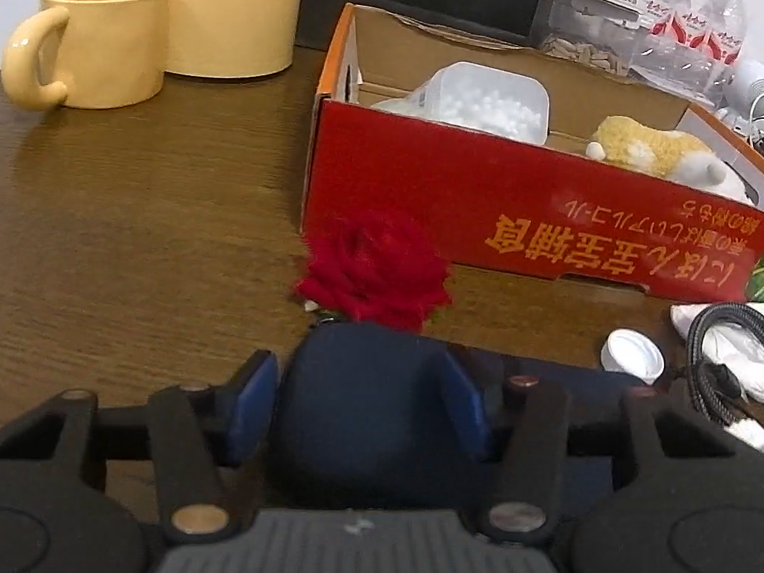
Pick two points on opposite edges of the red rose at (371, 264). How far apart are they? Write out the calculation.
Actual span ≈ 5.6 cm
Edge pixels: (306, 250), (446, 281)
Span in pixels = √((446 - 306)² + (281 - 250)²) = 143 px
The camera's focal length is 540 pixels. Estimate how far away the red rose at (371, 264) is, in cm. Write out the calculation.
Distance = focal length × actual span / span in pixels = 540 × 5.6 / 143 = 21.1 cm
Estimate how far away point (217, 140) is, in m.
0.322
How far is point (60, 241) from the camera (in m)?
0.217
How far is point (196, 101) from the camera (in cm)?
36.6
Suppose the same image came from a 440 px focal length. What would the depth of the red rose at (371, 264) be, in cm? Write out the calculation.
Distance = focal length × actual span / span in pixels = 440 × 5.6 / 143 = 17.2 cm
